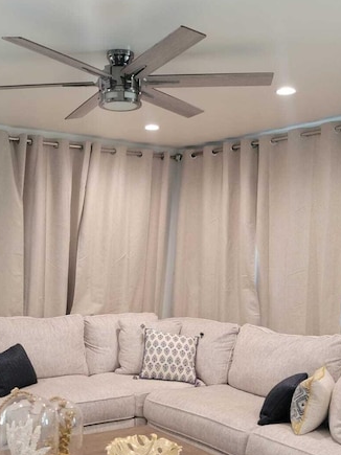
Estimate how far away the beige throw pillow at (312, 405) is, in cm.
307.4
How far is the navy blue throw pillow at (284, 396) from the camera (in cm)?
327.1
